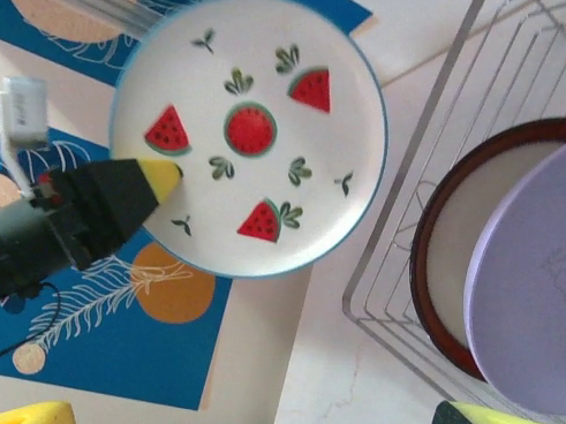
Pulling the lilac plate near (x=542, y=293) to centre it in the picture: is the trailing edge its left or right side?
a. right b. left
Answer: a
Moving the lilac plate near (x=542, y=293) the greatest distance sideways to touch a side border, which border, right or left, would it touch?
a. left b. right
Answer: a
